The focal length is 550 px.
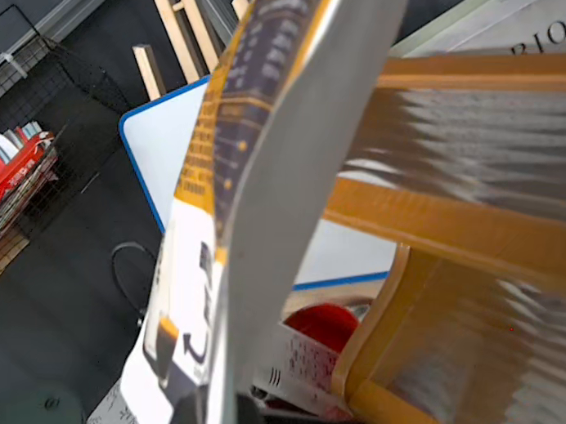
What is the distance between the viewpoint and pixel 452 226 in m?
0.22

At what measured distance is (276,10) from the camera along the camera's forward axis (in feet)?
0.34

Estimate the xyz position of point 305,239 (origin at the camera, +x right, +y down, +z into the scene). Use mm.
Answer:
(3, 4, 102)

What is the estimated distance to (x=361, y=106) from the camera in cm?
10.2

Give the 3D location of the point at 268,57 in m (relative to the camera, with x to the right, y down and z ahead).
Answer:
(-0.003, -0.027, 0.099)

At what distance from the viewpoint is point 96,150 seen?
1.920ft

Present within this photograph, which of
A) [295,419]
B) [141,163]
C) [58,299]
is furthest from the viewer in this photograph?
[58,299]

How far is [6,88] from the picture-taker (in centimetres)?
60.8

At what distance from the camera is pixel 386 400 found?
0.35 metres

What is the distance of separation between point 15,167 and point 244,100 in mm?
483

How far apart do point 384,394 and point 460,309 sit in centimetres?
7.4

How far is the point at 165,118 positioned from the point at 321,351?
248mm

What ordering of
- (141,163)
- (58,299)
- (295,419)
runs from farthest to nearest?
(58,299) → (141,163) → (295,419)

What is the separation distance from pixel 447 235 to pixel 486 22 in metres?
0.17

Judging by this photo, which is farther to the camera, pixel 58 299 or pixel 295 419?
pixel 58 299

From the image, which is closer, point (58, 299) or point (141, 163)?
point (141, 163)

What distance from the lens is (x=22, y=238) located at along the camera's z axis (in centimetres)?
54.7

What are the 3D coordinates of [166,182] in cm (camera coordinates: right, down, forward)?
(-12.4, -3.1, 56.7)

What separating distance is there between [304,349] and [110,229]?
386 mm

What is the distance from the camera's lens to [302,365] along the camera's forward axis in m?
0.45

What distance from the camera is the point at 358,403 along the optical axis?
0.36 metres

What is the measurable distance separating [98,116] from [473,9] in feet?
1.34
